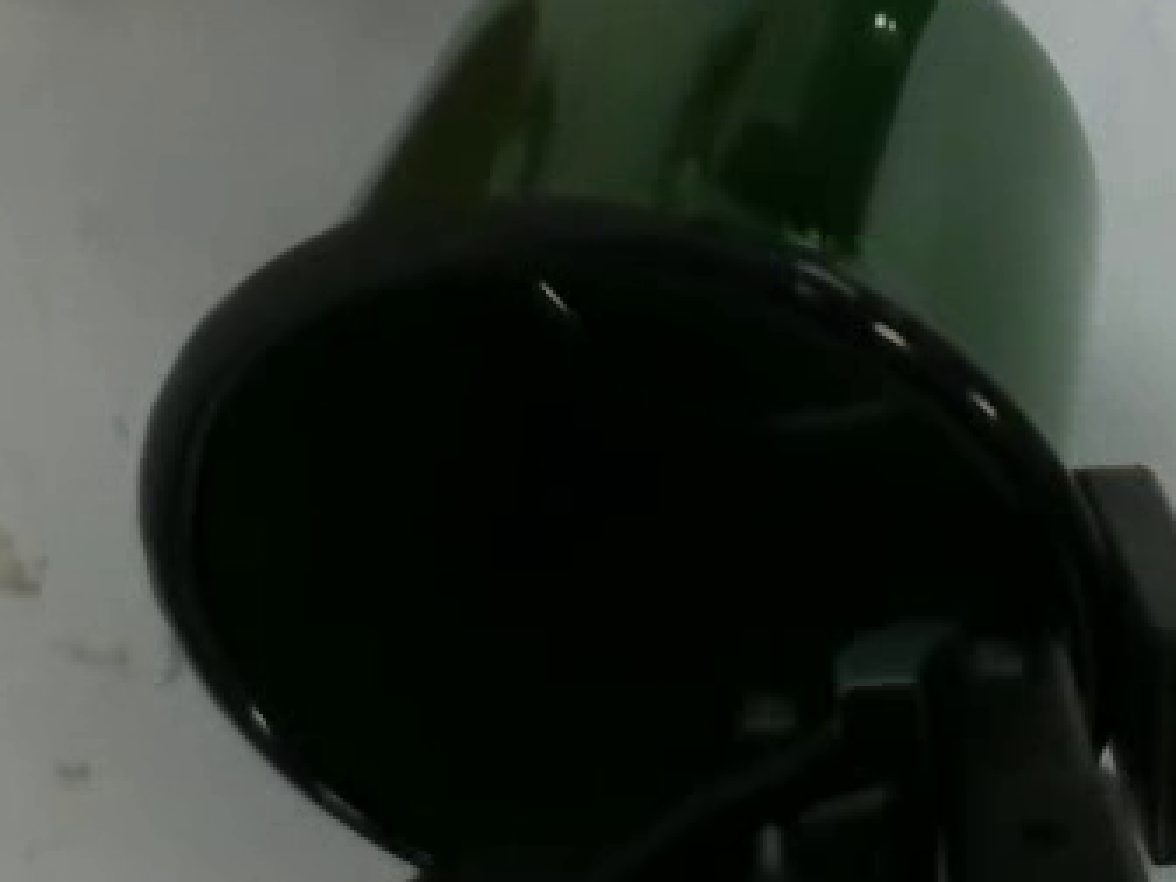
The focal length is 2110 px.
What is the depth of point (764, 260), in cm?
15.8
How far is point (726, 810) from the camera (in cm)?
13.8
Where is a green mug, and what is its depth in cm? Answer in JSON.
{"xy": [663, 383], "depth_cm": 24.4}
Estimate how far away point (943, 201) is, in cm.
18.4
